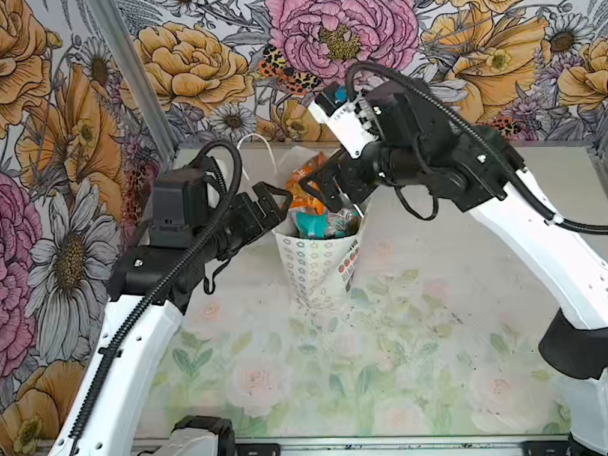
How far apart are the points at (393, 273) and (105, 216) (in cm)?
62.9
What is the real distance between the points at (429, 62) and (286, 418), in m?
0.812
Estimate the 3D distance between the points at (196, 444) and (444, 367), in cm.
45.1
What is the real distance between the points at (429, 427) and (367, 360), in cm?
16.0
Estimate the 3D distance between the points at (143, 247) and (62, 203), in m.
0.433
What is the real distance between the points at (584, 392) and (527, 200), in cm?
30.0
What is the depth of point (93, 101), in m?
0.944
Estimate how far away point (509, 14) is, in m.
0.990
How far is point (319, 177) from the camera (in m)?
0.565
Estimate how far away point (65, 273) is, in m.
0.857
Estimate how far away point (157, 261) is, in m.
0.495
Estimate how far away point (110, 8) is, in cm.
95.3
